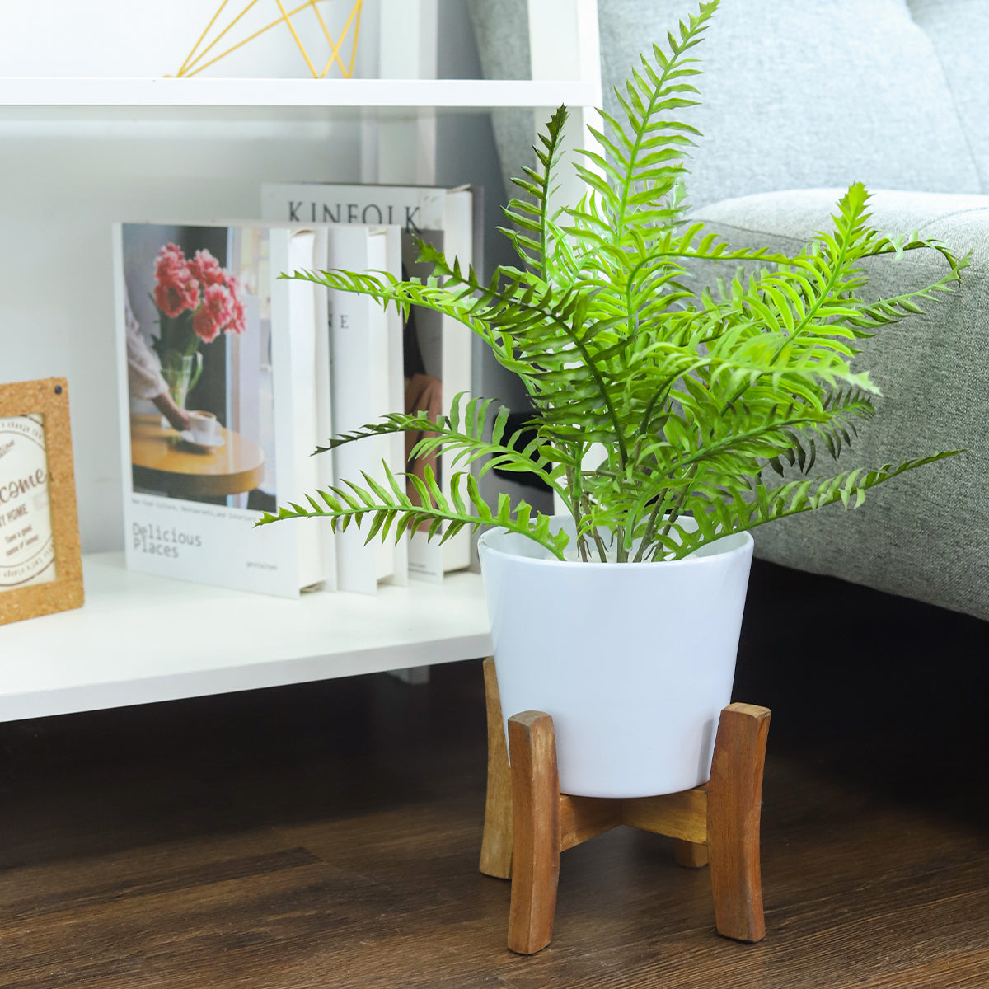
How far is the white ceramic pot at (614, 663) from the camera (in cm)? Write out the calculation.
Opposite edges: (478, 554), (753, 554)
Actual span ≈ 16.4 cm
Span in the image = 753 - 478 = 275 px
Focal length ≈ 3250 px
Distance = focal length · actual span / span in the image = 3250 · 16.4 / 275 = 193.8 cm
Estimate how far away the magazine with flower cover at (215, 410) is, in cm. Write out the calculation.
Opposite edges: (227, 225), (229, 587)
Actual span ≈ 24.9 cm
Span in the image = √((229 - 227)² + (587 - 225)²) = 362 px
Distance = focal length · actual span / span in the image = 3250 · 24.9 / 362 = 223.5 cm
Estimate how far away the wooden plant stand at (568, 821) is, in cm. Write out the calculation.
Opposite edges: (486, 660), (759, 940)
Actual span ≈ 23.4 cm
Span in the image = √((759 - 486)² + (940 - 660)²) = 391 px
Distance = focal length · actual span / span in the image = 3250 · 23.4 / 391 = 194.5 cm
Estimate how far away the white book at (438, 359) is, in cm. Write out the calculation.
Opposite edges: (411, 184), (411, 572)
Actual span ≈ 26.8 cm
Span in the image = 572 - 184 = 388 px
Distance = focal length · actual span / span in the image = 3250 · 26.8 / 388 = 224.5 cm
